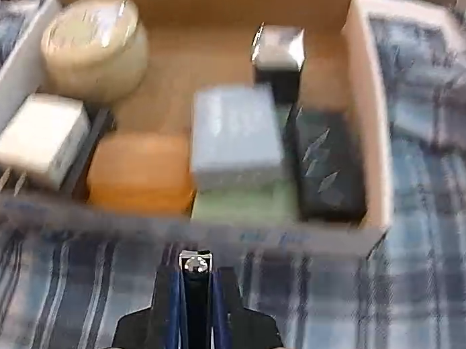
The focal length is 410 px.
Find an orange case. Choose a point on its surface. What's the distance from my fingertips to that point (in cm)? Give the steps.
Where the fingertips would meet: pixel (191, 286), depth ≈ 12.9 cm
Orange case: pixel (139, 171), depth ≈ 22.7 cm
Ahead = object depth - fingertip depth = 22.7 - 12.9 = 9.8 cm
Right of the fingertips ≈ -2.8 cm
Down from the fingertips ≈ -3.7 cm
Total distance = √(ahead² + right² + down²) = √(9.8² + (-2.8)² + (-3.7)²) = 10.8 cm
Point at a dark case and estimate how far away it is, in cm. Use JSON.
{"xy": [328, 161], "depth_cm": 21.0}
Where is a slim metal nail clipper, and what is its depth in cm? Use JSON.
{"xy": [196, 328], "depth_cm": 11.6}
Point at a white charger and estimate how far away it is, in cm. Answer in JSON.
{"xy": [43, 134], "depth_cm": 23.4}
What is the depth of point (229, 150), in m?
0.214
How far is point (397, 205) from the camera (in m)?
0.217
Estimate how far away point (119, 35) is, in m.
0.253
